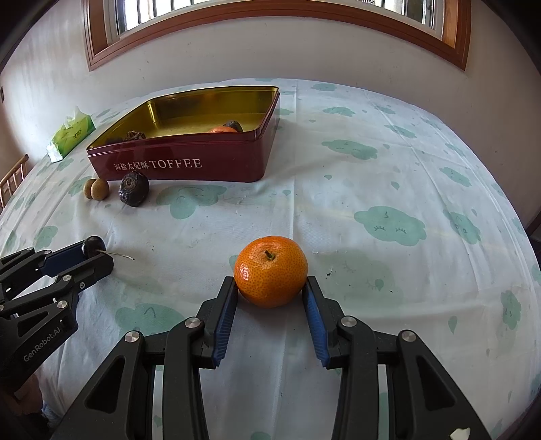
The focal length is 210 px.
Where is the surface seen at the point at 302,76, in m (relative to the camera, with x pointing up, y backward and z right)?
(0.497, -0.536, 0.107)

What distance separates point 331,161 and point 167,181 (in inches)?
7.02

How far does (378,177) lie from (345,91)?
1.206ft

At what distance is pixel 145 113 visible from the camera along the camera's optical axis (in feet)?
0.913

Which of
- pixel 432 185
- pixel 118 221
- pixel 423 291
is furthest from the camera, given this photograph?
pixel 432 185

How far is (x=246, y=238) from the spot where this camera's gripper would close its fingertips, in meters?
0.042

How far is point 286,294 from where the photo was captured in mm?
104

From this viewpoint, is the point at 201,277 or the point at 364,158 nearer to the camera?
the point at 201,277

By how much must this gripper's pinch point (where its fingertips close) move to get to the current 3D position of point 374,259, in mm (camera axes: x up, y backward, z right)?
(15, -9, 76)

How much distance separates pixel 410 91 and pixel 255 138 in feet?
2.338

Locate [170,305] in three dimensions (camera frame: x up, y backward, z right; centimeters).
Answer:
(-4.9, -12.0, -6.5)

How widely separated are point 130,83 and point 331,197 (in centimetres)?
95.2

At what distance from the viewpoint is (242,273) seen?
108 millimetres

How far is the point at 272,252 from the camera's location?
0.355 feet

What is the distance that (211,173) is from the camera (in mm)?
187

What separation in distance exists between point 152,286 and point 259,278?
8.3 cm

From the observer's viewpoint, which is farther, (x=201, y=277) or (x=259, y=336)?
(x=201, y=277)

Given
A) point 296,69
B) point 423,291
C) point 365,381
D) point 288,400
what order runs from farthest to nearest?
point 296,69
point 423,291
point 288,400
point 365,381

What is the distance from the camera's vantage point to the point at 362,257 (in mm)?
140

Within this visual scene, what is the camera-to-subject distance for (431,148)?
10.26 inches

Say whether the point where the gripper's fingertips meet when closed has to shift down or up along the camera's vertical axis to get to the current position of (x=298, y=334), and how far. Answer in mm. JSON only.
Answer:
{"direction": "down", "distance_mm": 24}

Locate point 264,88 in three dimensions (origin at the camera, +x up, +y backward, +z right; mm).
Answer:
(211, -260, -7)

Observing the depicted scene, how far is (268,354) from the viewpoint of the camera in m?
0.102

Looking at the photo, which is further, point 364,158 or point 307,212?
point 364,158

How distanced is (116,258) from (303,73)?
69.6cm

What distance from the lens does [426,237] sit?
149 mm

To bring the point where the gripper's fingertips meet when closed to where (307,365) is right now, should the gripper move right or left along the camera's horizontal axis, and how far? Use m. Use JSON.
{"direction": "right", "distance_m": 0.020}
